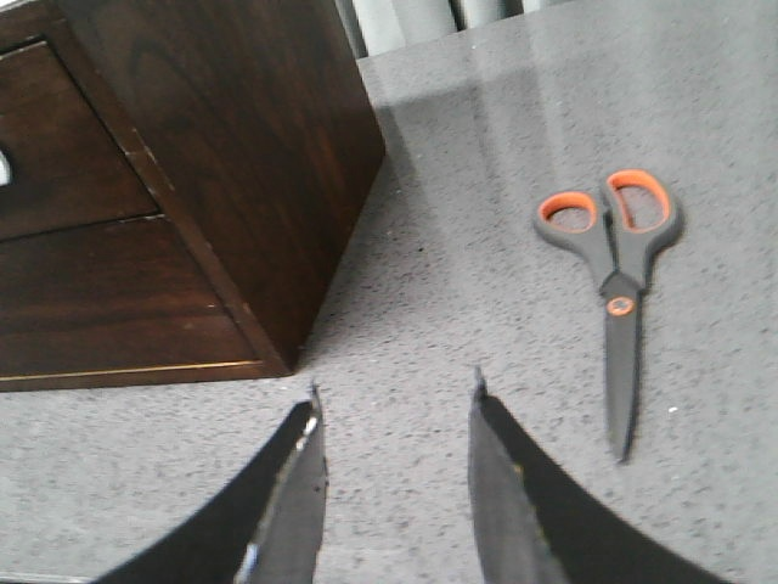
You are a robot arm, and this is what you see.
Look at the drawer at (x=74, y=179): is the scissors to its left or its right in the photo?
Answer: right
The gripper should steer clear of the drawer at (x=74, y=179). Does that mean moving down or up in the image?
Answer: down
